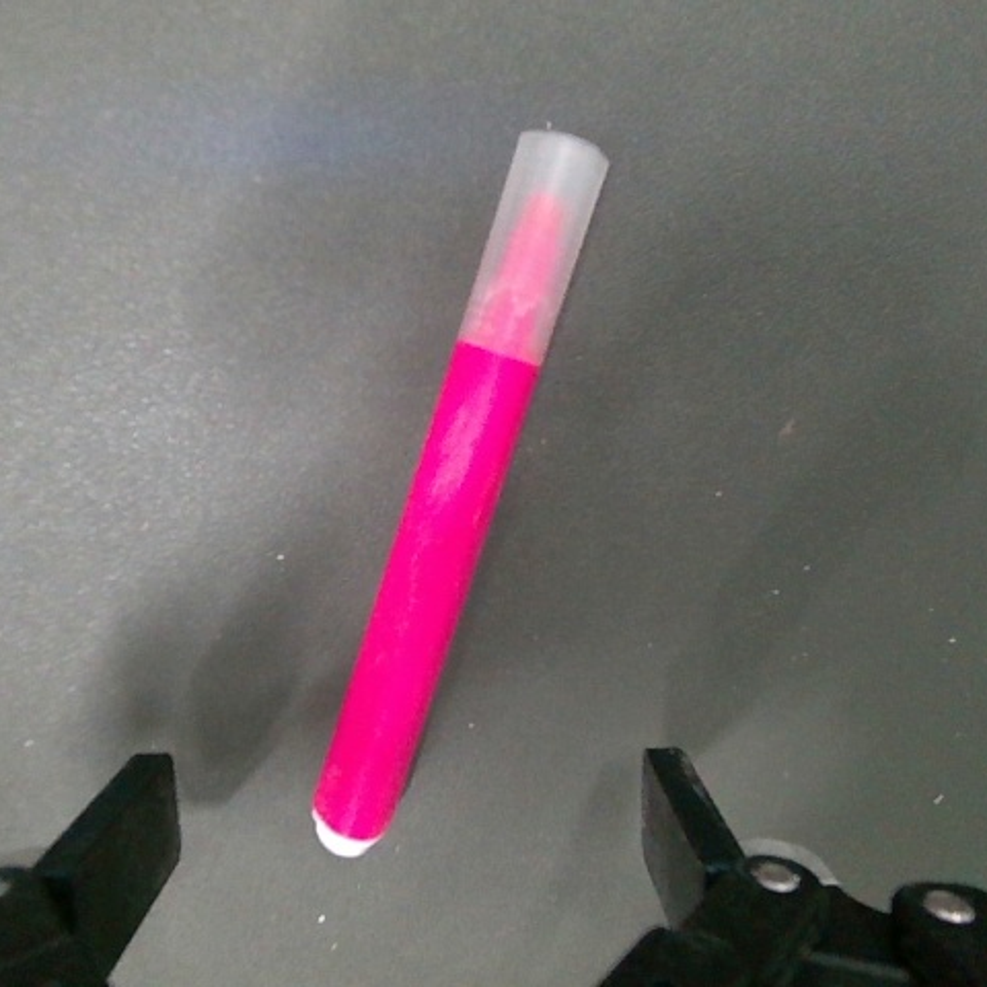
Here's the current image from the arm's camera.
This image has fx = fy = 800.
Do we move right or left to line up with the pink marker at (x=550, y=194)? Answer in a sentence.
With the gripper as reference, the pink marker sits to the right.
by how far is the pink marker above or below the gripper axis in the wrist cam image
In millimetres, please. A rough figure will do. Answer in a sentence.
The up/down offset of the pink marker from the tool axis, in the gripper's own frame, is 117 mm up.
